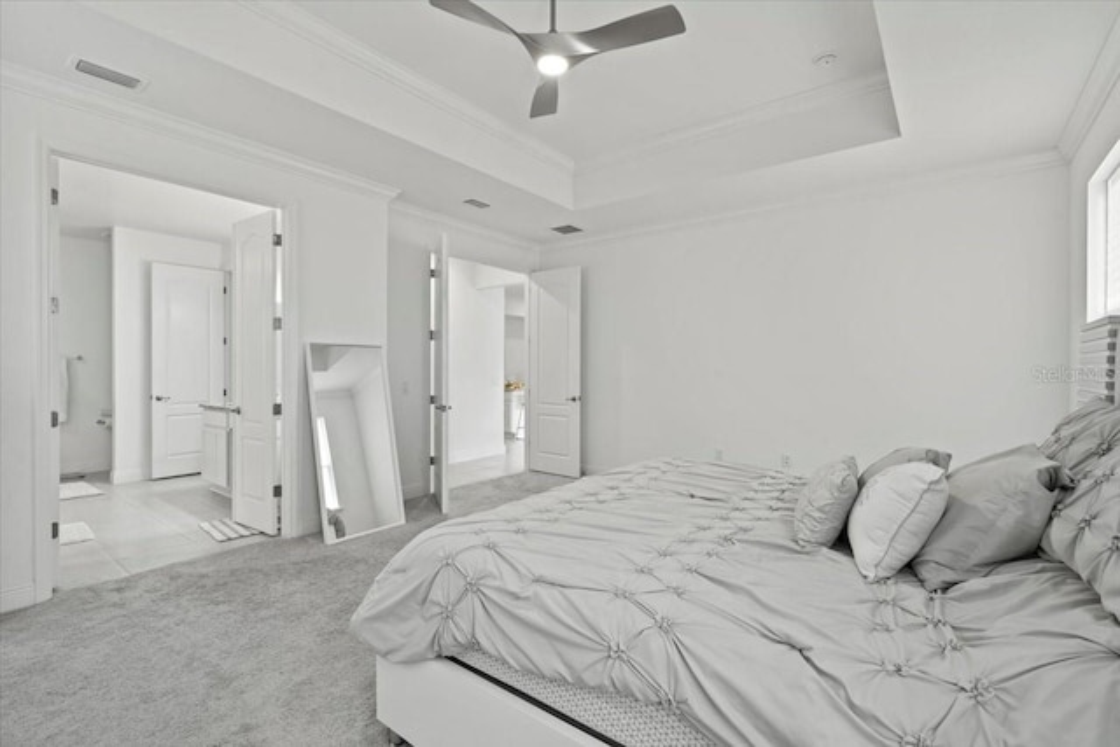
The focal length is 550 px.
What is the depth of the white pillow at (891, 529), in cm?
154.9
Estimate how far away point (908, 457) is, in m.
1.99
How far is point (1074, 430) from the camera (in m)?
1.86
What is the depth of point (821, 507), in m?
1.77
